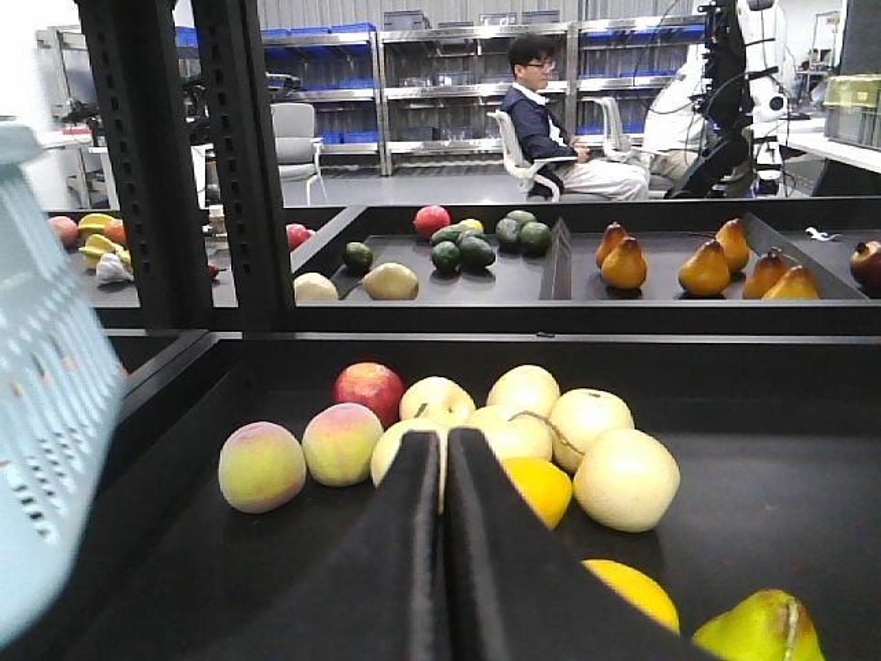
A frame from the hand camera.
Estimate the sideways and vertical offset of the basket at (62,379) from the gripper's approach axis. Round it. Move the gripper 20 centimeters to the left and 9 centimeters down.
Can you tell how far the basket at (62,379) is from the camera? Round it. It's 36 centimeters away.
